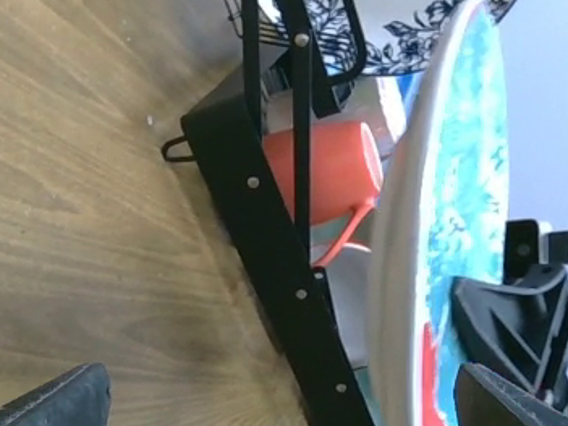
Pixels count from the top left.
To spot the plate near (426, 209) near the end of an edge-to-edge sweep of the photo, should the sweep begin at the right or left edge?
left
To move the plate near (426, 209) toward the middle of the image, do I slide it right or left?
left
